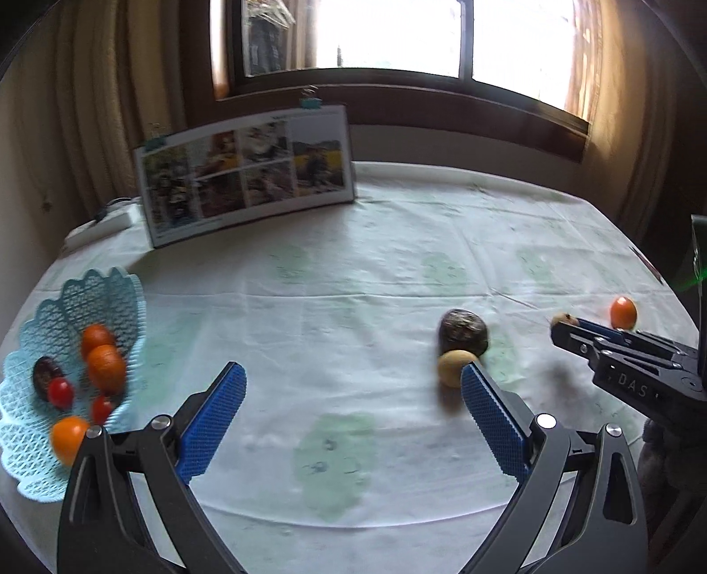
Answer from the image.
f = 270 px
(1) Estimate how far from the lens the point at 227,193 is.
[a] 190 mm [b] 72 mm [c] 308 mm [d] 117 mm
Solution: c
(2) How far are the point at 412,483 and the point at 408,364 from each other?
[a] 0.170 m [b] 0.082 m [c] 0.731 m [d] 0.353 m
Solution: b
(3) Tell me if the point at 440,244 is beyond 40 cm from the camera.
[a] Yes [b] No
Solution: b
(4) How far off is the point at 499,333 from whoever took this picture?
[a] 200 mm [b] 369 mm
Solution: a
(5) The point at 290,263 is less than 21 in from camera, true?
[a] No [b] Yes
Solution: b
